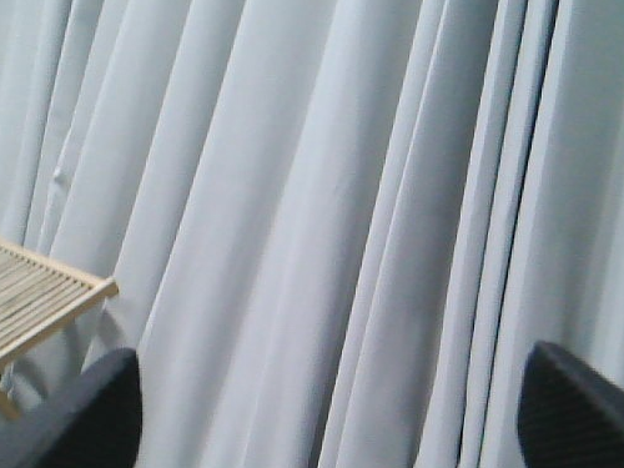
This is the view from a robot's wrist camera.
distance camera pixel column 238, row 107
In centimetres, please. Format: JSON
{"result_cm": 86.2}
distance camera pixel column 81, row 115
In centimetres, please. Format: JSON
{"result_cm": 114.1}
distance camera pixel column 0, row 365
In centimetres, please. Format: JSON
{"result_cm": 81.0}
